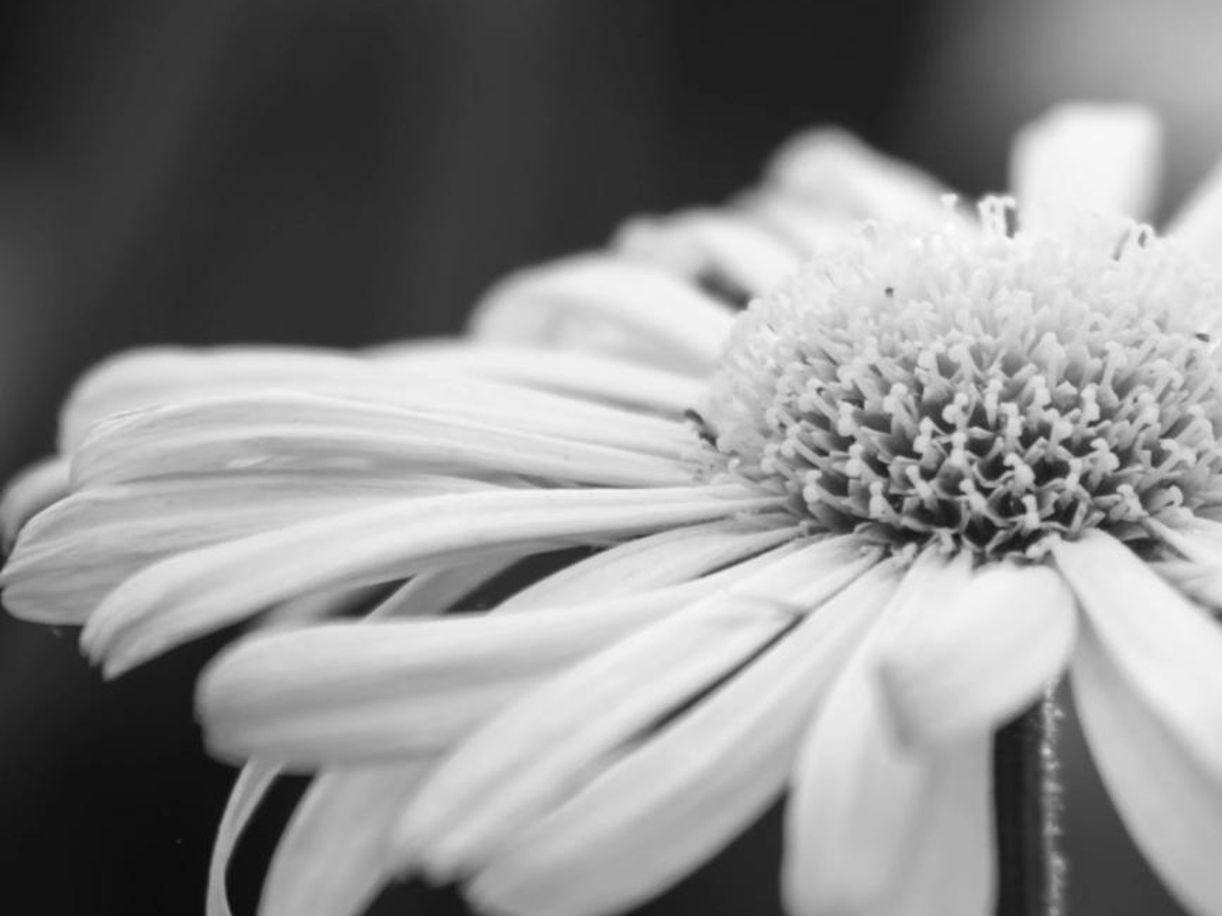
- camera-nearest of the curled petal near column 678, row 784 and the yellow disc florets: The curled petal.
- pixel column 1107, row 307 vs the flower petal near column 369, row 553 closest: The flower petal near column 369, row 553.
- pixel column 364, row 451 camera depth: 15.9 cm.
- line length the curled petal near column 678, row 784 to the yellow disc florets near column 997, row 385: 3.3 cm.
- pixel column 392, row 726 depth (from camera): 13.8 cm.
- lens-to-pixel column 596, row 750 distance: 13.7 cm.
- estimated 3D distance, the flower petal near column 369, row 553 to pixel column 364, row 451: 1.2 cm.
